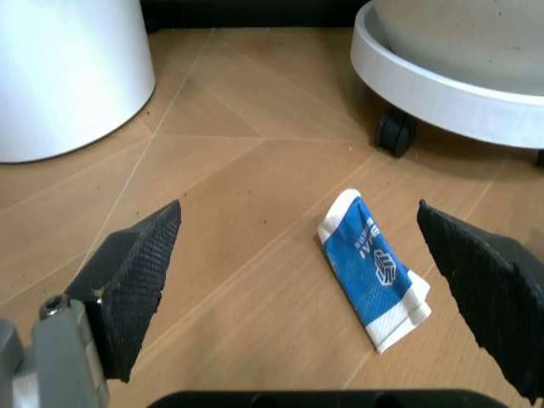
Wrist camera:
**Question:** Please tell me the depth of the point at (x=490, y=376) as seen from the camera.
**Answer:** Approximately 0.245 metres

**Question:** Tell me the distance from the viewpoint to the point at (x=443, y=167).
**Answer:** Approximately 0.411 metres

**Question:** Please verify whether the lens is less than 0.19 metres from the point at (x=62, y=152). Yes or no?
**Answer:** No

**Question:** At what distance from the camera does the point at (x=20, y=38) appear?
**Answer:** Approximately 0.362 metres

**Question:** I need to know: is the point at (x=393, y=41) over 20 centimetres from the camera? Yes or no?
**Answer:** Yes

